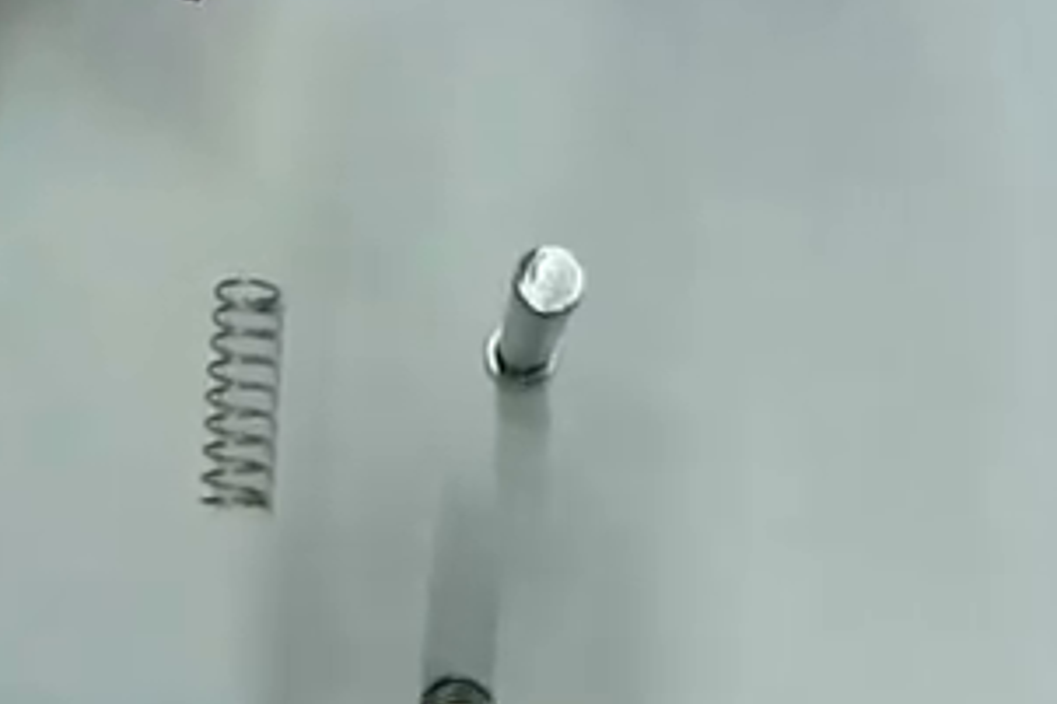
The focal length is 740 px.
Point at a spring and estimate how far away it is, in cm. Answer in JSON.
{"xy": [250, 306], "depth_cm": 17.6}
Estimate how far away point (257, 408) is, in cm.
17.2
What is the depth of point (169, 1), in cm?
19.0
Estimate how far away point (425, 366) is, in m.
0.173
